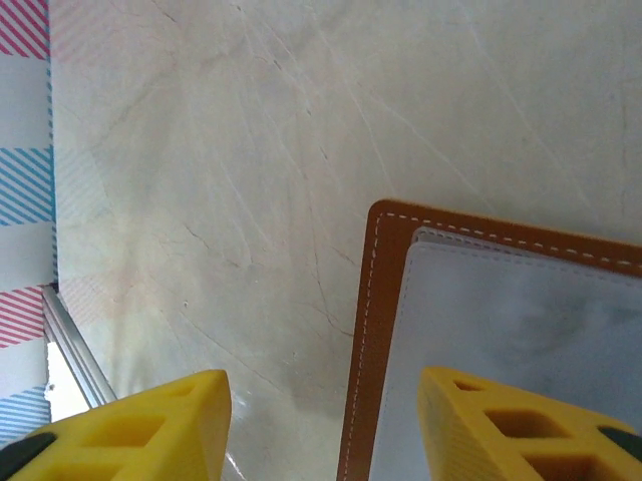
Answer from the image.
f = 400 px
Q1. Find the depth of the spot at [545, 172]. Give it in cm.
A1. 9.1 cm, roughly.

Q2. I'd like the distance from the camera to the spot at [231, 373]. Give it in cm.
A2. The camera is 20.2 cm from the spot at [231, 373].

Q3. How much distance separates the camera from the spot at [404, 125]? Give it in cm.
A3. Somewhere near 11.3 cm.

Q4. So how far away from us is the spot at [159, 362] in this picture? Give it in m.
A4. It's 0.265 m away.

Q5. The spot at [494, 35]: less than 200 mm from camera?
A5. Yes

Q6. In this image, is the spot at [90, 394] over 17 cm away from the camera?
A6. Yes

